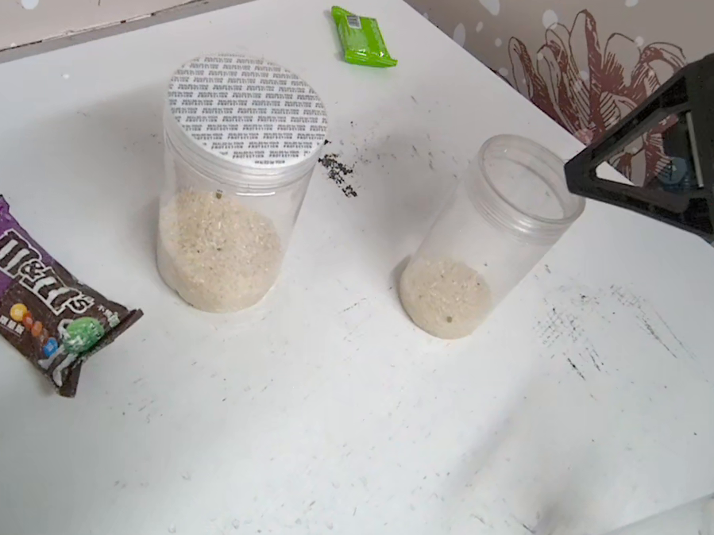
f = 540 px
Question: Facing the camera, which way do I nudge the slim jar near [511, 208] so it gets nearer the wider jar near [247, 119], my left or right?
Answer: Right

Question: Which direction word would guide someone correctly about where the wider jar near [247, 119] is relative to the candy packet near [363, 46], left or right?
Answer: Left

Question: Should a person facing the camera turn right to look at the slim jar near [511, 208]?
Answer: No

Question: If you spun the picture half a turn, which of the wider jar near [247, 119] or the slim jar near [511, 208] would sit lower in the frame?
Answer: The wider jar

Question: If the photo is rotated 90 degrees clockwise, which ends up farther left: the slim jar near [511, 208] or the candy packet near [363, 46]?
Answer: The slim jar

